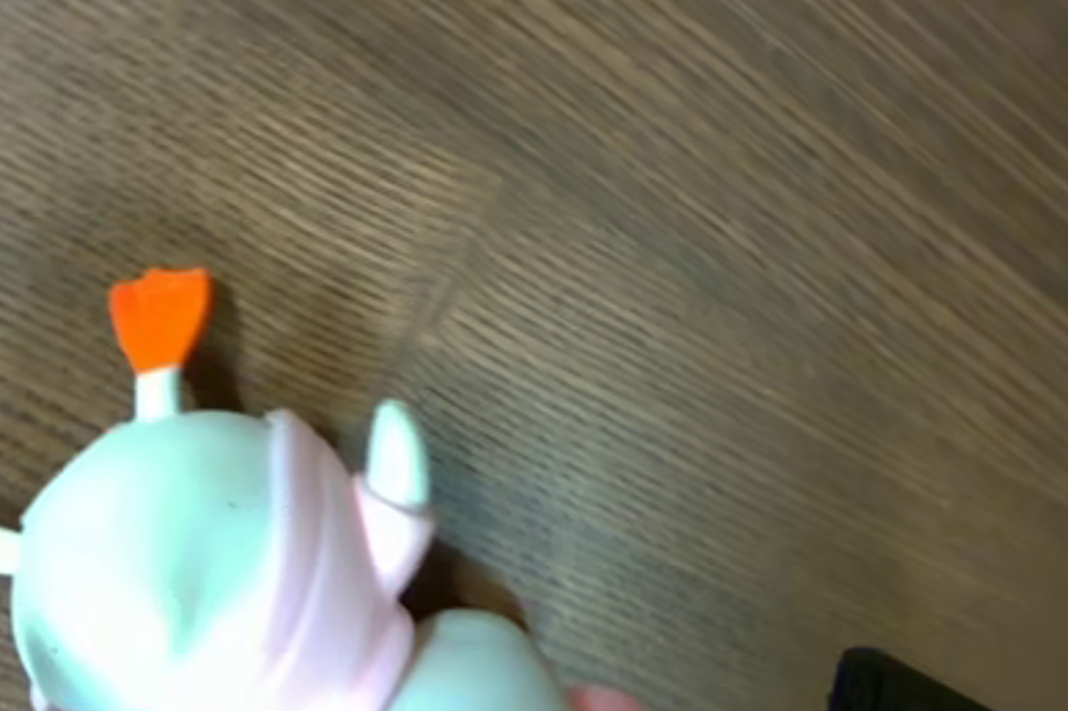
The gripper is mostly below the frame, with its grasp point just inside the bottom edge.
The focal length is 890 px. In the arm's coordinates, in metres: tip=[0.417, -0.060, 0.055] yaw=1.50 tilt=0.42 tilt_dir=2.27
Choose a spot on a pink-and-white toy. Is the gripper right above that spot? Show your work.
Pink-and-white toy: pixel (226, 619)
Spot straight below the gripper: (346, 585)
Offset right in the picture ~ -0.016 m
Offset up in the picture ~ -0.001 m
Picture right, in the arm's axes = (cos(yaw), sin(yaw)) = (cos(1.50), sin(1.50)) = (0.071, 0.997)
Picture up, in the arm's axes = (-sin(yaw), cos(yaw)) = (-0.997, 0.071)
Move = offset right * picture right + offset up * picture up = -0.016 * (0.071, 0.997) + (-0.001) * (-0.997, 0.071) = (0.000, -0.016) m
New position = tip + move = (0.417, -0.060) + (0.000, -0.016) = (0.417, -0.076) m
Length of the move = sqrt(0.000**2 + (-0.016)**2) = 0.016 m
Lined up (within 0.02 m)? 0.016 < 0.02, so yes
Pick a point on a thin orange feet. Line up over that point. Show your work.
Thin orange feet: pixel (160, 317)
Spot straight below the gripper: (346, 585)
Offset right in the picture ~ -0.021 m
Offset up in the picture ~ 0.034 m
Picture right, in the arm's axes = (cos(yaw), sin(yaw)) = (cos(1.50), sin(1.50)) = (0.071, 0.997)
Picture up, in the arm's axes = (-sin(yaw), cos(yaw)) = (-0.997, 0.071)
Move = offset right * picture right + offset up * picture up = -0.021 * (0.071, 0.997) + 0.034 * (-0.997, 0.071) = (-0.035, -0.019) m
New position = tip + move = (0.417, -0.060) + (-0.035, -0.019) = (0.382, -0.079) m
Length of the move = sqrt((-0.035)**2 + (-0.019)**2) = 0.040 m
Lined up before moving (within 0.02 m)? 0.040 >= 0.02, so no
